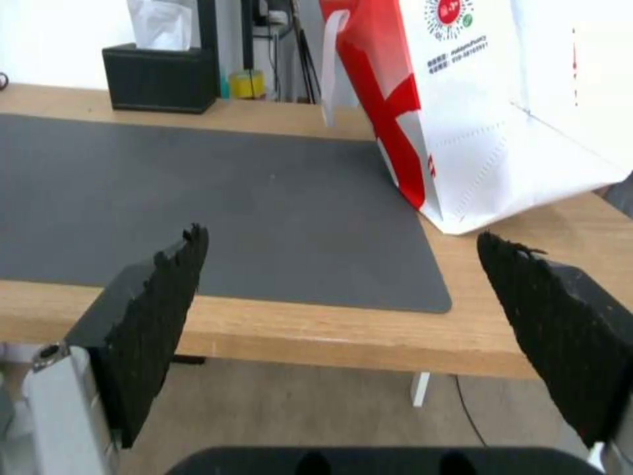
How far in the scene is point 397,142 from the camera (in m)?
0.39

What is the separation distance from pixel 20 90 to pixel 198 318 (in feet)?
2.69

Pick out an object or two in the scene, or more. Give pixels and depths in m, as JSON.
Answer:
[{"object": "black tissue box", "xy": [161, 76], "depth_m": 0.678}]

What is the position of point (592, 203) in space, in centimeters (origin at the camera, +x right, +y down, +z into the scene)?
(41.1, -3.9, 46.7)

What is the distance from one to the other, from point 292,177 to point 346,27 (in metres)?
0.17

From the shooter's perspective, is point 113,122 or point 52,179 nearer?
point 52,179

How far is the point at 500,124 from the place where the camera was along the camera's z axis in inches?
12.66

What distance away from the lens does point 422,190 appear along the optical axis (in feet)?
1.27

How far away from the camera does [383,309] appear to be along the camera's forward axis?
28.7cm

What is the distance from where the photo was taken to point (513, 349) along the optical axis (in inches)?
10.06

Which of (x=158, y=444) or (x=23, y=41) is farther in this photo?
(x=158, y=444)

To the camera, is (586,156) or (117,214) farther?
(117,214)

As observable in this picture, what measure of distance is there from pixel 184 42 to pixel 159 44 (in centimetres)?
5.4

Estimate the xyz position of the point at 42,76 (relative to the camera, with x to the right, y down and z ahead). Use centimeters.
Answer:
(-72.6, -32.2, 82.9)

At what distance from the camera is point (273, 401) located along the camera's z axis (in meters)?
1.18

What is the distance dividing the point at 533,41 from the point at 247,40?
1304mm

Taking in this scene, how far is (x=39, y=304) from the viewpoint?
0.28 m

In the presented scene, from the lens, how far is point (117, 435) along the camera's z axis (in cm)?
7.6
